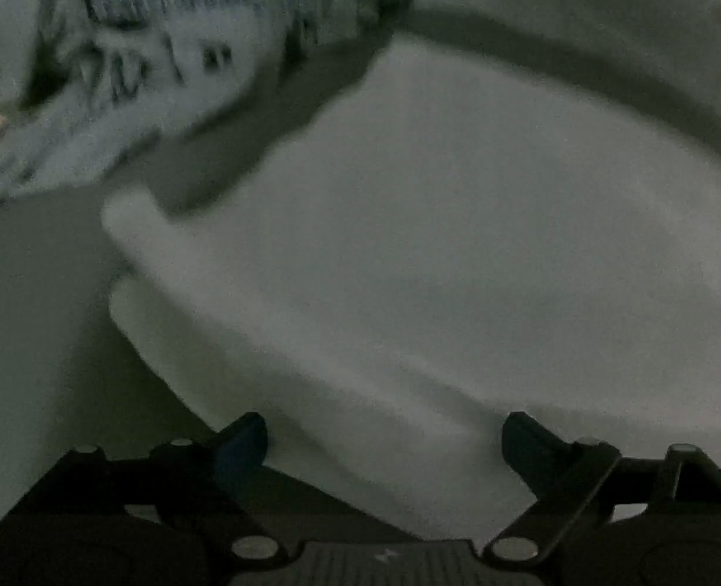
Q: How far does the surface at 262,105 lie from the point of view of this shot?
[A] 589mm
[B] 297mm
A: [B] 297mm
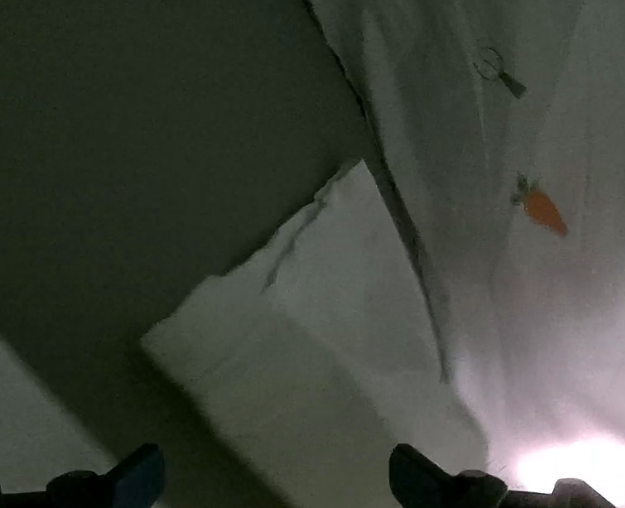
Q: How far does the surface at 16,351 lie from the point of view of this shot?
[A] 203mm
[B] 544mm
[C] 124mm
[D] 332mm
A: [C] 124mm
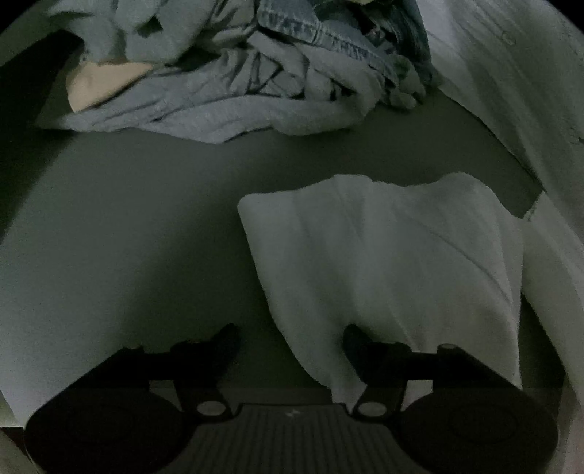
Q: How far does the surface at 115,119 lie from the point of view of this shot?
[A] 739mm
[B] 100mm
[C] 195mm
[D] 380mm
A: [C] 195mm
